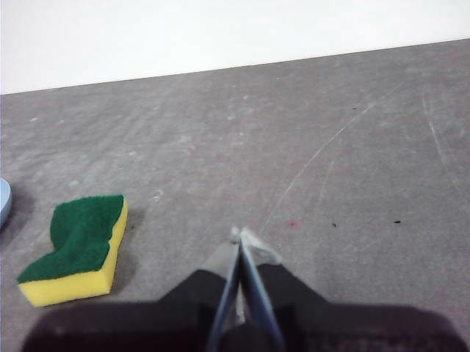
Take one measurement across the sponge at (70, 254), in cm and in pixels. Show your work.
Physical size ≈ 10.0 cm
Edges: (59, 303), (84, 197)
Apparent size = √((84 − 59)² + (303 − 197)²) = 109 px
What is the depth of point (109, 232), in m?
0.30
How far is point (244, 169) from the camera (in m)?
0.40
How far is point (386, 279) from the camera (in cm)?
24.5
